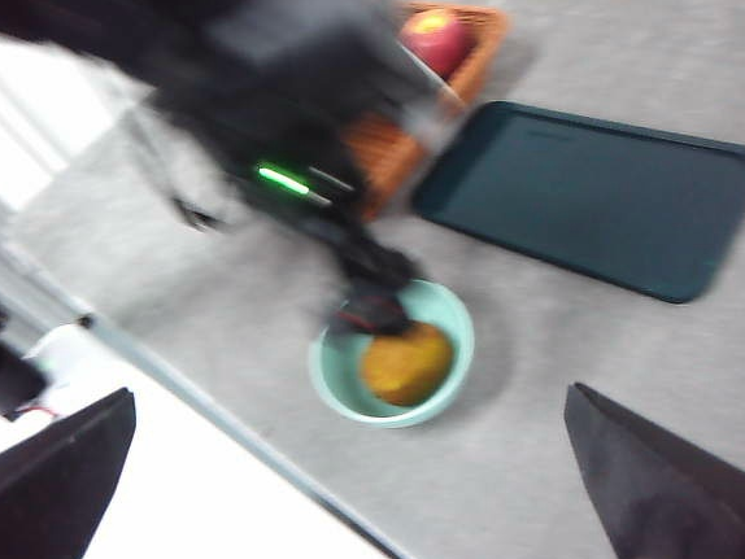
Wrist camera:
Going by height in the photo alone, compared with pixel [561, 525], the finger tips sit higher.
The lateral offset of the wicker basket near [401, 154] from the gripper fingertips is 5 cm to the right.
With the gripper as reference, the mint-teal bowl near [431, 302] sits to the right.
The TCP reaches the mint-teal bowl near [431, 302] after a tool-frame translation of 6 cm to the right, 12 cm down and 32 cm forward.
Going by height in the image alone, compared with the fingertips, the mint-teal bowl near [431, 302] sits higher.
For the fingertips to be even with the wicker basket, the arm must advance 43 cm.
